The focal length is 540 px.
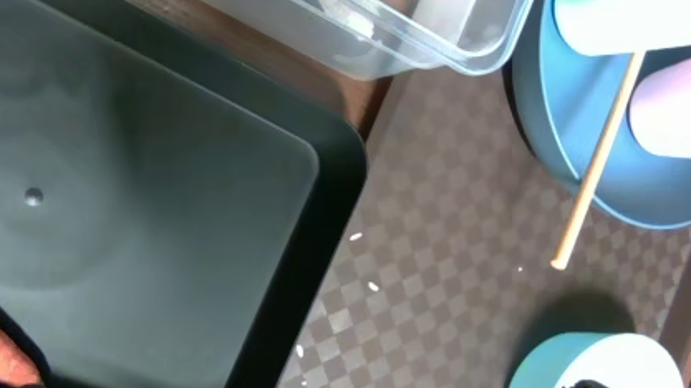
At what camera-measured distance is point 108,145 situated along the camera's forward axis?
0.830 feet

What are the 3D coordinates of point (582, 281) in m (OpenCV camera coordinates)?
(0.161, 0.060, 0.378)

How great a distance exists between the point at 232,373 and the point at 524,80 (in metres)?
0.232

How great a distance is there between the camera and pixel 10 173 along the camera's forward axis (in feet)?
0.774

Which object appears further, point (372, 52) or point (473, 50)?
point (372, 52)

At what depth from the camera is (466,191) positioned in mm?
337

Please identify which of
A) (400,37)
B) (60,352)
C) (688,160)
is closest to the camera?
(400,37)

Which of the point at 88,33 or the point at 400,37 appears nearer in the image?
the point at 400,37

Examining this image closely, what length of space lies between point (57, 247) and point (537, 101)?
0.862 feet

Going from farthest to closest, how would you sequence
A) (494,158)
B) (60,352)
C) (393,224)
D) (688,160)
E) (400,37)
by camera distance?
(688,160) > (494,158) > (393,224) > (60,352) > (400,37)

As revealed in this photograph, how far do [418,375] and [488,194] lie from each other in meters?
0.119

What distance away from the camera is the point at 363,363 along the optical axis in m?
0.311

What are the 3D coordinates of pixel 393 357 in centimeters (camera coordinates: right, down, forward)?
(2.8, 9.7, 31.9)

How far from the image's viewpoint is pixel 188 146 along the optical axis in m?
0.268

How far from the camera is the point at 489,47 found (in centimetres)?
22.8

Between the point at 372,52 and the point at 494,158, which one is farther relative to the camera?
the point at 494,158

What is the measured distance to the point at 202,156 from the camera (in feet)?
0.890

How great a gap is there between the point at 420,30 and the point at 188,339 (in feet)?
0.607

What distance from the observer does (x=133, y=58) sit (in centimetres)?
25.7

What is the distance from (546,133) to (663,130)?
106mm

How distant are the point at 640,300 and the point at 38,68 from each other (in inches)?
16.22

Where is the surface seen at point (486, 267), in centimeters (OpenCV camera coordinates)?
(8.8, 4.7, 34.4)

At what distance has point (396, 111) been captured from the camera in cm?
31.6
